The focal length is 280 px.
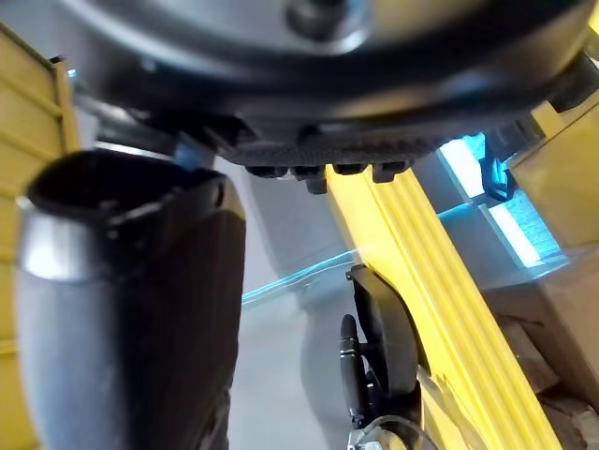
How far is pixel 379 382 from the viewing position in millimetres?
352

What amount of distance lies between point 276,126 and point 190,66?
1.7cm

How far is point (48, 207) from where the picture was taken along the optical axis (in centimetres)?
3.7

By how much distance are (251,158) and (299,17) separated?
0.034 meters

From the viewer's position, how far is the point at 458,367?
245mm

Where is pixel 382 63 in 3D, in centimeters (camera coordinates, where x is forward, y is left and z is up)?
(4.6, -1.2, 2.7)

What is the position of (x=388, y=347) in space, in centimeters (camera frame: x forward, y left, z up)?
(33.0, -9.6, -13.4)

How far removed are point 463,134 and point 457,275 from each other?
0.720 feet

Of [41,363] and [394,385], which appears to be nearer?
[41,363]

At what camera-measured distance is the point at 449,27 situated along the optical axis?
0.043 meters

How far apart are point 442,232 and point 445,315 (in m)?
0.073

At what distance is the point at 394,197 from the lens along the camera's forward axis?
0.267 m

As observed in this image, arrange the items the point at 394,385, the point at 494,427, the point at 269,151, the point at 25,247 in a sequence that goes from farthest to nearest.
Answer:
the point at 394,385 > the point at 494,427 > the point at 269,151 > the point at 25,247

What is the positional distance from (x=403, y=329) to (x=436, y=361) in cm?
5.0

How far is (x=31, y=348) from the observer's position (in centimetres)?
4.0

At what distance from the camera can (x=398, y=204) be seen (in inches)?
10.46

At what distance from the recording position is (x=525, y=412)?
22.8 cm

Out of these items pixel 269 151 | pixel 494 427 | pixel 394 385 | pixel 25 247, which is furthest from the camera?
pixel 394 385

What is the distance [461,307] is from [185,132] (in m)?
0.261

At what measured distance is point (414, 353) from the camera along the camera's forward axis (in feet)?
1.087

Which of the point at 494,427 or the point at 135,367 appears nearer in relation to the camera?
the point at 135,367

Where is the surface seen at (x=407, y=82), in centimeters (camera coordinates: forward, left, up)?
(4.9, -1.7, 2.6)

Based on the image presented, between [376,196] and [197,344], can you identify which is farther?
[376,196]
